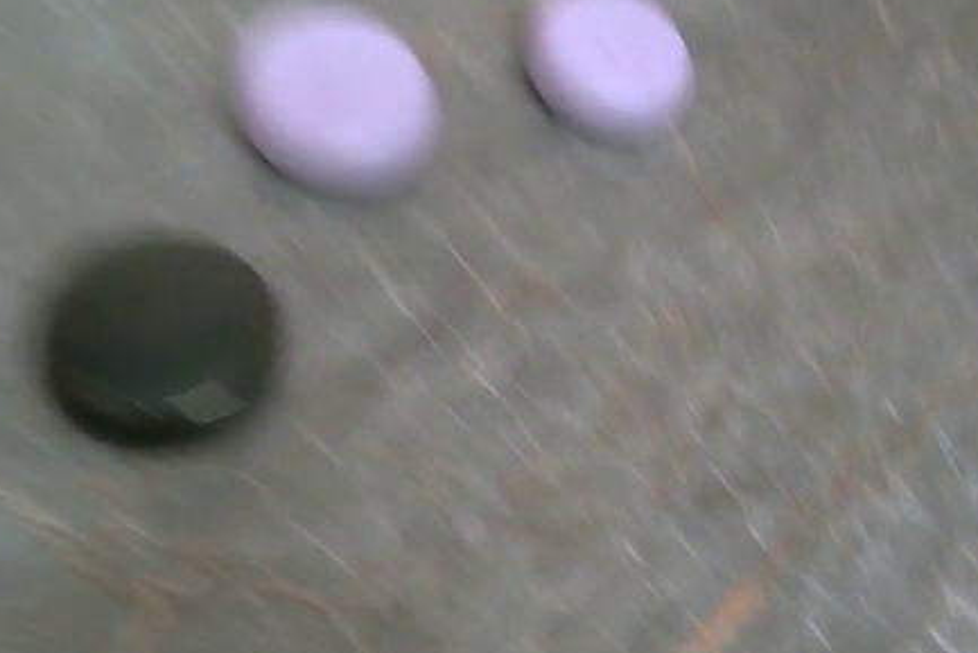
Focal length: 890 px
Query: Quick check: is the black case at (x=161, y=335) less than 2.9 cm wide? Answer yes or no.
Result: no
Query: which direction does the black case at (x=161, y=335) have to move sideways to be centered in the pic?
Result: right
